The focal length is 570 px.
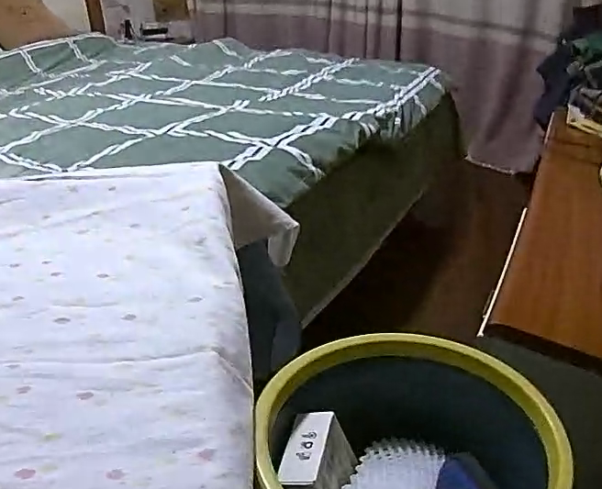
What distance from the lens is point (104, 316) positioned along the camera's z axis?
39.3 cm

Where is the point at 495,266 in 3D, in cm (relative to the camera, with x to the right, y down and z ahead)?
(75.2, 7.0, 209.1)

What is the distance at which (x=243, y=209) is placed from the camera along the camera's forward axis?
63.7 centimetres

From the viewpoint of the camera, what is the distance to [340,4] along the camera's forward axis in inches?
120.88

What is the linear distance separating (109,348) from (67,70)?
7.545ft

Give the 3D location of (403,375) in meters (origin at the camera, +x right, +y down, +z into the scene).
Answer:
(0.090, 0.110, 0.472)

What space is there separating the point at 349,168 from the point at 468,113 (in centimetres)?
184.1

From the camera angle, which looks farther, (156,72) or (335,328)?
(156,72)

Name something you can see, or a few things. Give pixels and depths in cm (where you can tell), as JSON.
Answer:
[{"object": "white box", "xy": [310, 445], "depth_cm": 39.8}, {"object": "white foam net", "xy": [389, 487]}]

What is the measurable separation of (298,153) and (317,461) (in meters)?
0.895

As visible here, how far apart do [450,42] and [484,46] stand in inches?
7.62

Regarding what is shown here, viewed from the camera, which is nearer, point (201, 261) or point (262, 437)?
point (262, 437)

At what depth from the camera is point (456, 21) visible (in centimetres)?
281.6

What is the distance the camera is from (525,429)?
40.8cm

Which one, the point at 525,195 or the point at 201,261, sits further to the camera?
the point at 525,195

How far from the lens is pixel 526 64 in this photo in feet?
8.852

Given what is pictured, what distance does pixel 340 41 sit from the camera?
3145 mm

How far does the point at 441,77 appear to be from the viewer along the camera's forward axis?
7.177 ft
